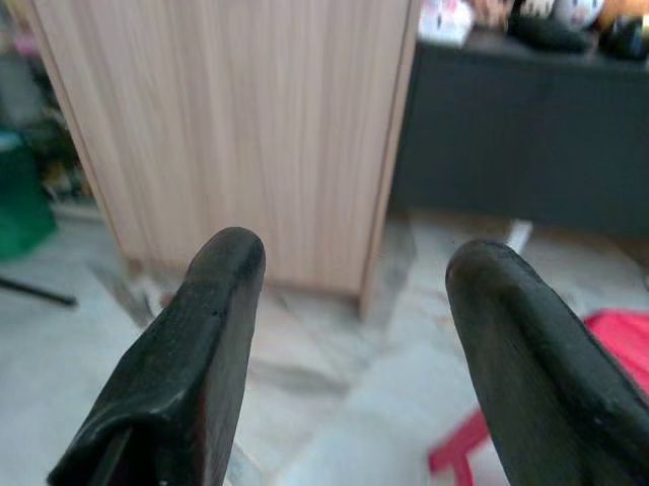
The point at (428, 39) — depth?
=> It's roughly 29.3 inches from the lens.
How far away does the point at (236, 215) sit from the point where this was shot?
=> Roughly 32.8 inches from the viewpoint.
Need depth of the point at (278, 180) from the camera.
=> Its depth is about 30.2 inches.
Measured from the camera, is the point at (432, 456) farther than the point at (22, 328)?
=> No
Of the point at (348, 268) and the point at (419, 450), which is a longer way from the camera?
=> It would be the point at (348, 268).
Let me check the distance from the point at (236, 215) to the point at (428, 39).
=> 19.3 inches
